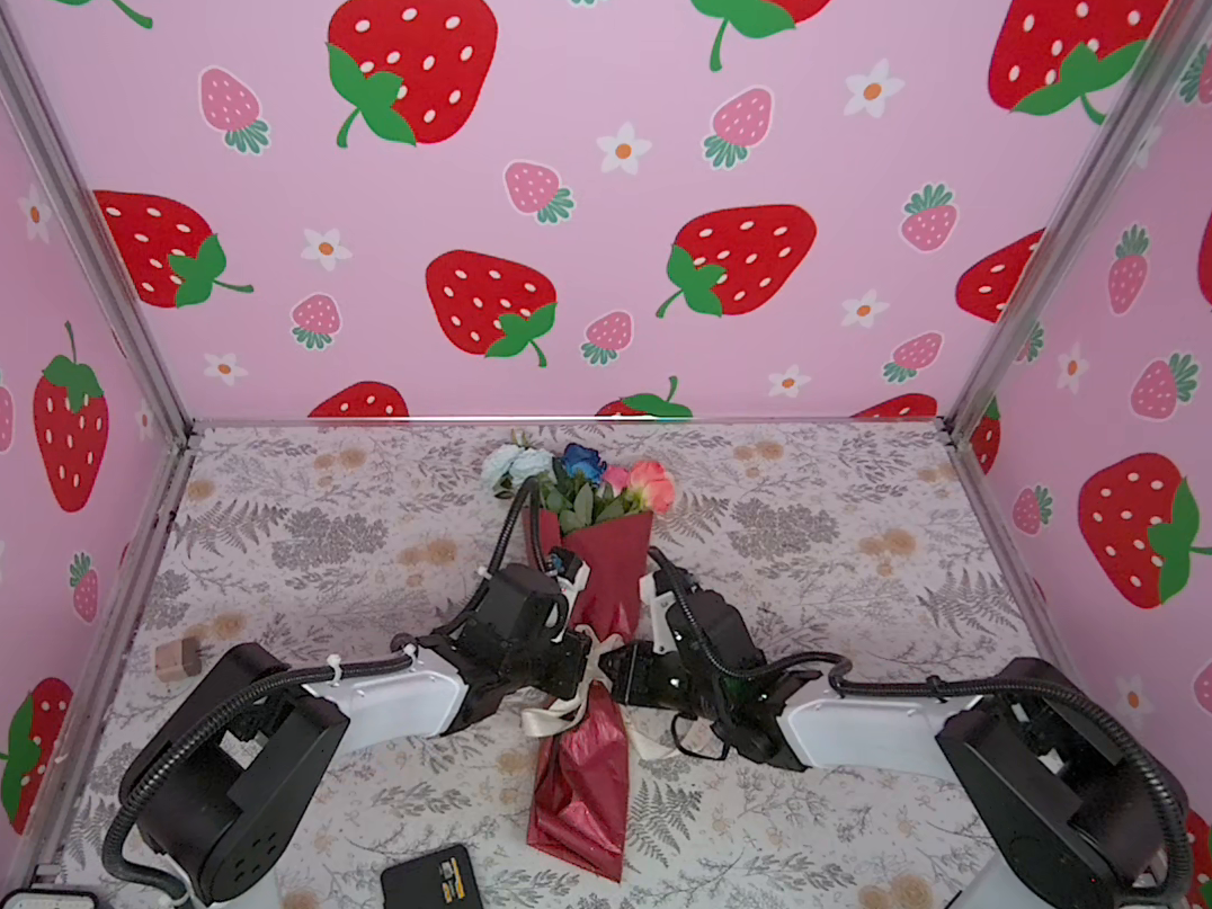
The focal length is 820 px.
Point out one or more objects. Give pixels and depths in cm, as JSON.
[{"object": "aluminium corner post", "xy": [968, 409], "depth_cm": 124.2}, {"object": "small brown ribbon spool", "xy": [187, 651], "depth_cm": 98.8}]
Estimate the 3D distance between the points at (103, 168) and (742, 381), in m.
0.90
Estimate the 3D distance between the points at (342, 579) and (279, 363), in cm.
35.0
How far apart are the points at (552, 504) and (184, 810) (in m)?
0.70
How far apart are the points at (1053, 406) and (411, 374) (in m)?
0.87
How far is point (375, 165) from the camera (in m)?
0.97
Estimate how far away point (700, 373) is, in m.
1.22
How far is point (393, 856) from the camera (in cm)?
84.6
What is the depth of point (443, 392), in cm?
124.7
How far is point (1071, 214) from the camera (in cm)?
99.3
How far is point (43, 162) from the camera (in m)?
0.92
